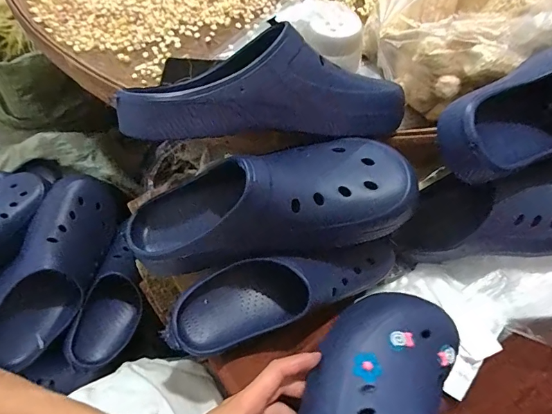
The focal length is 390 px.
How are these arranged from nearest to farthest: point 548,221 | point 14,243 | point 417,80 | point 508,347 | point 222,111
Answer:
point 222,111 → point 548,221 → point 508,347 → point 417,80 → point 14,243

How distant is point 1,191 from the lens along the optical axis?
64.3 cm

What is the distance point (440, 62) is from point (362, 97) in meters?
0.13

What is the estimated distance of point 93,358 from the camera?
1.990 feet

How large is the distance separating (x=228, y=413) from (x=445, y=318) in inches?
9.07

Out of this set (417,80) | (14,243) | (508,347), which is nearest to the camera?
(508,347)

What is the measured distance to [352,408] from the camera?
0.32 meters

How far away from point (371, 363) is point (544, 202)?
0.25 meters

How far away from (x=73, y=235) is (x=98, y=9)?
37.7 cm

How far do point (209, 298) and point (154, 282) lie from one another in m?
0.11

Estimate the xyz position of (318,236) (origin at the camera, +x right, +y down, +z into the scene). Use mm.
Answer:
(42, 29, 389)

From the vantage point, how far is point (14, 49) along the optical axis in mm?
1093

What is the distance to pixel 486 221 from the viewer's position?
1.361ft

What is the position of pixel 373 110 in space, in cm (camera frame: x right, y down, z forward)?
(10.5, -10.4, 42.1)

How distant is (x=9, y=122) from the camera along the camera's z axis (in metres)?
1.18

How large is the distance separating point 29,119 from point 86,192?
70.3 centimetres

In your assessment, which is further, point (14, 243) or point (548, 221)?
point (14, 243)

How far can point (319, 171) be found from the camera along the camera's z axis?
0.38 meters

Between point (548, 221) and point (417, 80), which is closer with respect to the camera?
point (548, 221)

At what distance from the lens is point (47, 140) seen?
3.127ft

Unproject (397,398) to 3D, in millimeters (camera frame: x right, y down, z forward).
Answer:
(101, 160, 328)

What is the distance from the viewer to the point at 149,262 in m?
0.42

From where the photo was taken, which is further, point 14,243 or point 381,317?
point 14,243
